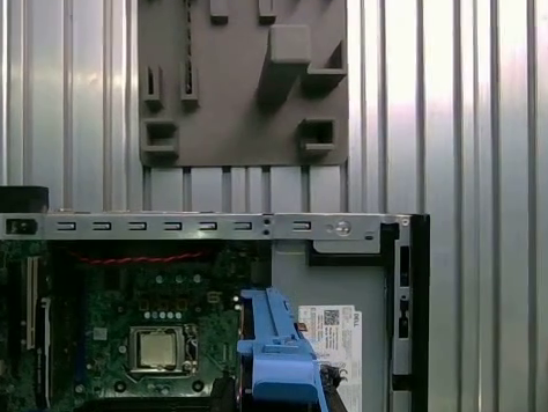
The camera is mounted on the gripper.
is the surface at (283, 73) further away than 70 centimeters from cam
No
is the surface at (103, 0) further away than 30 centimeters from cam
Yes
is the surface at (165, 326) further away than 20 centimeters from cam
Yes
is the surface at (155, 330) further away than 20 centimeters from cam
Yes
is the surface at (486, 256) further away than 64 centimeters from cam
No
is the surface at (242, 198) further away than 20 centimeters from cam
Yes
